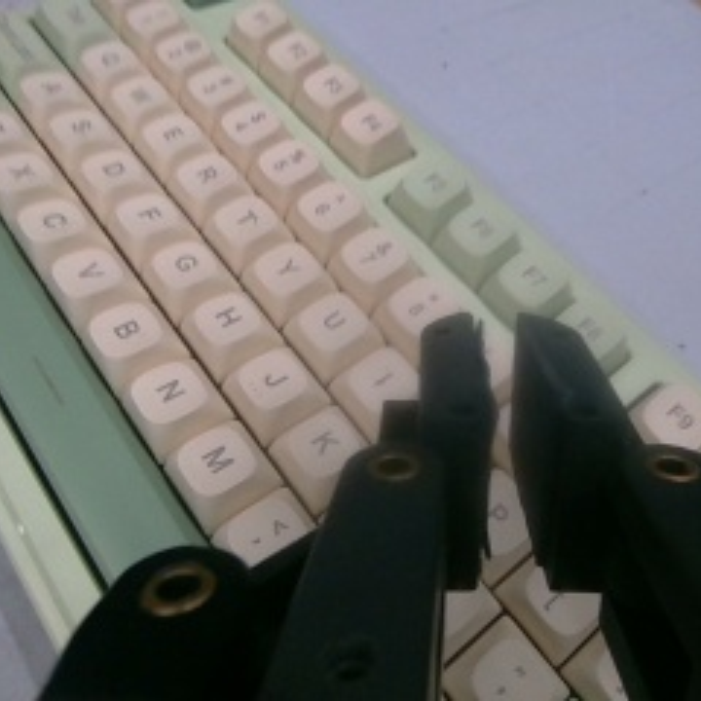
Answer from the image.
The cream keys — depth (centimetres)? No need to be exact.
14cm
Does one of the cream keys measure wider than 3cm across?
Nope
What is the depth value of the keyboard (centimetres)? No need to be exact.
14cm
